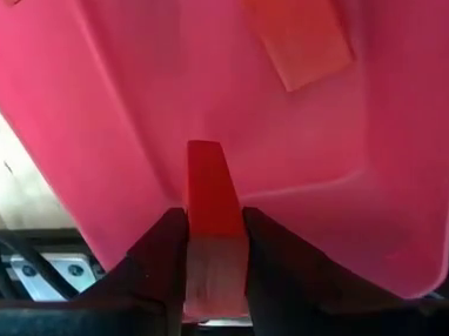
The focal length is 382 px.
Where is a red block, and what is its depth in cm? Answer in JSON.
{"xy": [208, 194], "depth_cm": 10.3}
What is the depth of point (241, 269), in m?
0.087
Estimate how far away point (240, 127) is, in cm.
18.1
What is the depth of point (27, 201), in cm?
22.9
